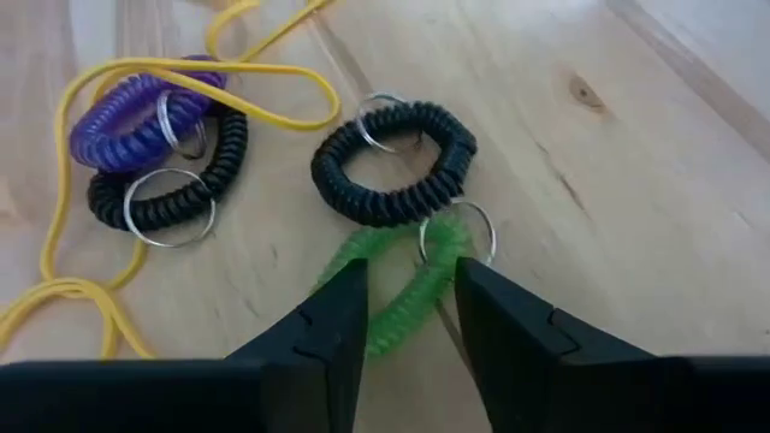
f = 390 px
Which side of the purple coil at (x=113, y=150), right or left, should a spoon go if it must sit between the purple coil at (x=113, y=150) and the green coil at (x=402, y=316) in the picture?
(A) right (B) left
A
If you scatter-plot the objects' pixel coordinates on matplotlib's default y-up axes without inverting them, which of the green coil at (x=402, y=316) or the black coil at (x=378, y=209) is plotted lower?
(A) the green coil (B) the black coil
B
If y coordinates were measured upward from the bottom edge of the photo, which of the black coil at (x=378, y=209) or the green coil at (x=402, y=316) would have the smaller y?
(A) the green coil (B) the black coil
A
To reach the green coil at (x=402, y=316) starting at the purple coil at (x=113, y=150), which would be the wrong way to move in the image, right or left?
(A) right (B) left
B
